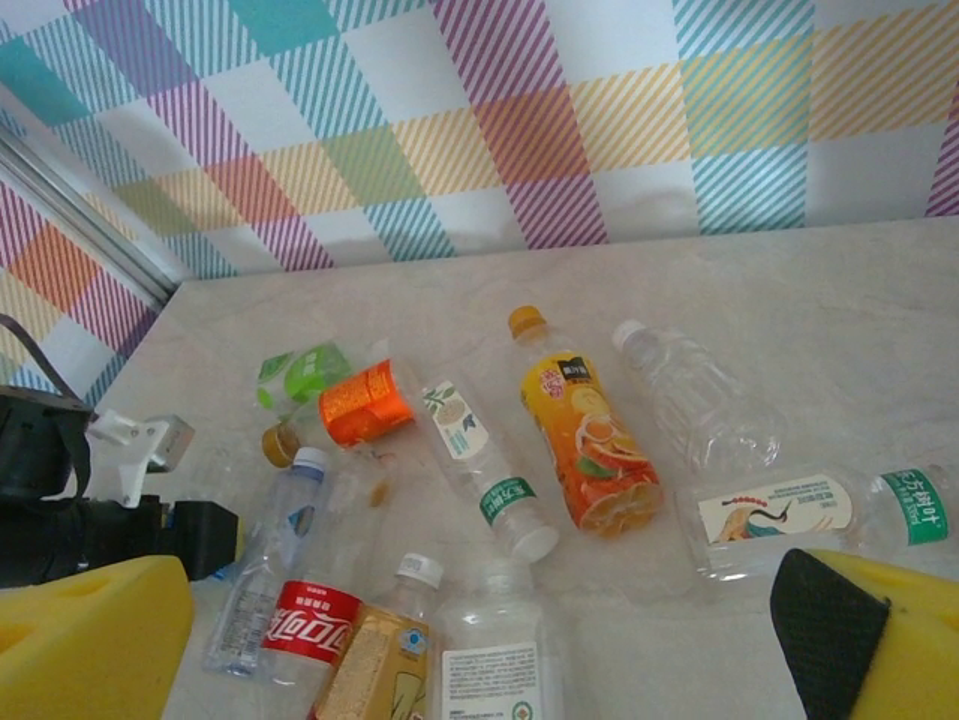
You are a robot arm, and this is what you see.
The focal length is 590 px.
Is the cola bottle located at column 306, row 636 lost if only the left half of the frame is kept?
(A) no
(B) yes
(A)
Which way, right or left in the image, would the cola bottle located at column 306, row 636 be shoved if the juice bottle located at column 589, row 441 were pushed straight into it?
(A) right
(B) left
(B)
After rotating the image 180 degrees, would the juice bottle located at column 589, row 441 be shown lower than the cola bottle located at column 306, row 636?
(A) yes
(B) no
(A)
